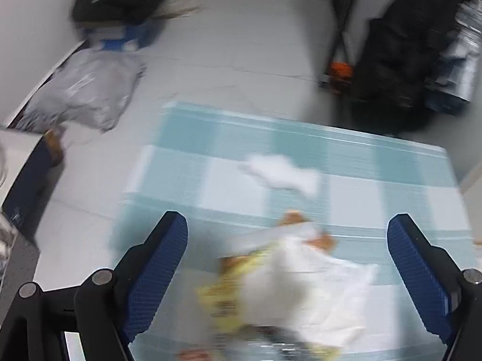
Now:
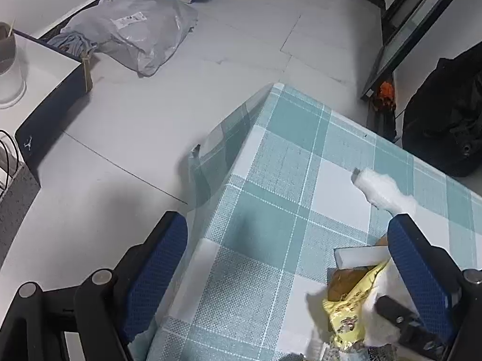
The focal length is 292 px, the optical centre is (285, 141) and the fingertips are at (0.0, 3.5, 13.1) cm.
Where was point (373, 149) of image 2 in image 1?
[272, 133]
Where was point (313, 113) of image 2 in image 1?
[204, 118]
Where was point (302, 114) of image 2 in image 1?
[193, 122]
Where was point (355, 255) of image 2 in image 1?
[247, 241]
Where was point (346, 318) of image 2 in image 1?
[223, 302]
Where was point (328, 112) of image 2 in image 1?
[220, 113]
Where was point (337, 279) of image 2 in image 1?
[226, 267]
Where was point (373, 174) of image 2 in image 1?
[262, 158]
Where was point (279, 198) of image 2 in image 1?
[168, 203]
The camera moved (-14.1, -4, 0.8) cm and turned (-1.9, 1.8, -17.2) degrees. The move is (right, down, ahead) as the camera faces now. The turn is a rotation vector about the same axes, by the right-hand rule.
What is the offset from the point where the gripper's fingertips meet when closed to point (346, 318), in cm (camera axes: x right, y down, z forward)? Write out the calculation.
Same point in image 1: (223, 302)
Lens distortion: too large to triangulate
Depth by eye ≈ 19.7 cm
Right of the camera ≈ 4.8 cm
Down from the camera ≈ 14.0 cm
Offset = (right, down, depth) - fingertips = (4.8, 14.0, 19.7) - (0.0, 3.5, 13.1) = (4.8, 10.5, 6.6) cm
Between the fingers? no
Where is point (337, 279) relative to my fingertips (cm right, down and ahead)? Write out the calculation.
Same point in image 1: (226, 267)
Lens distortion: too large to triangulate
Depth by eye ≈ 24.5 cm
Right of the camera ≈ 4.8 cm
Down from the camera ≈ 12.7 cm
Offset = (right, down, depth) - fingertips = (4.8, 12.7, 24.5) - (0.0, 3.5, 13.1) = (4.8, 9.2, 11.4) cm
Between the fingers? no
